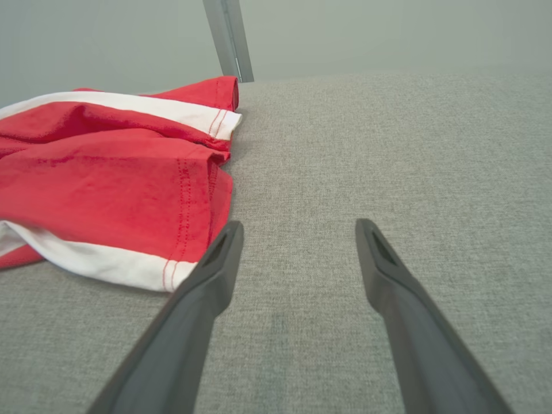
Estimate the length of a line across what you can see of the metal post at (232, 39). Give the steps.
Physical span: about 7.4 cm
Edge pixels: (214, 43), (245, 37)
Span in the image = sqrt((245 - 214)^2 + (43 - 37)^2) = 32 px
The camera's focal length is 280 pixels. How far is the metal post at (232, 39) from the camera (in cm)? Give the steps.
Depth = focal length * physical span / span in the image = 280 * 7.4 / 32 = 64.8 cm
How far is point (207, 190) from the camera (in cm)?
16.7
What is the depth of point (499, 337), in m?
0.123
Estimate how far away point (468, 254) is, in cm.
15.1
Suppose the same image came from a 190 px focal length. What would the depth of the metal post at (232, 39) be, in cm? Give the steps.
Depth = focal length * physical span / span in the image = 190 * 7.4 / 32 = 43.9 cm
